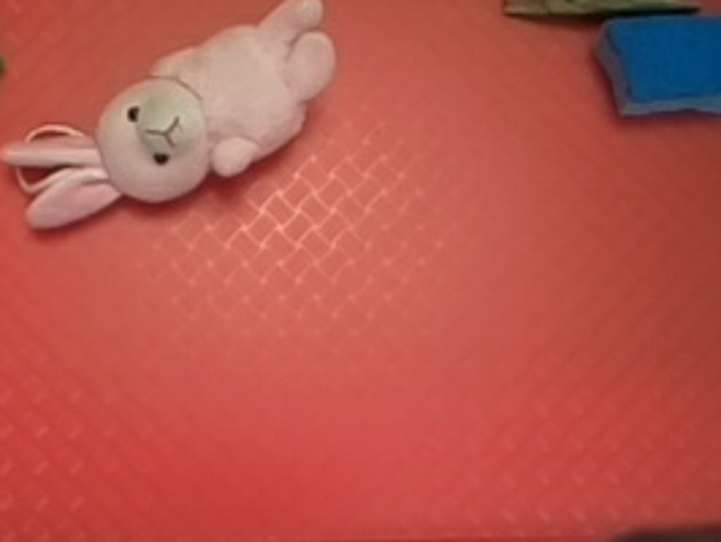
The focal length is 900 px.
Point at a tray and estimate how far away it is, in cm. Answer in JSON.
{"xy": [497, 326], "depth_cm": 29.5}
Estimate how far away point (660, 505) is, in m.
0.29
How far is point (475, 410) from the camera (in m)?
0.29
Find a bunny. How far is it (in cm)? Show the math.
Location: (220, 107)
Edge pixels: (36, 194), (335, 52)
Apparent size = sqrt((335 - 36)^2 + (194 - 52)^2) = 331 px
True size: about 10.1 cm
Distance = focal length * true size / apparent size = 900 * 10.1 / 331 = 27.5 cm
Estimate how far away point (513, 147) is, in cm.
30.1
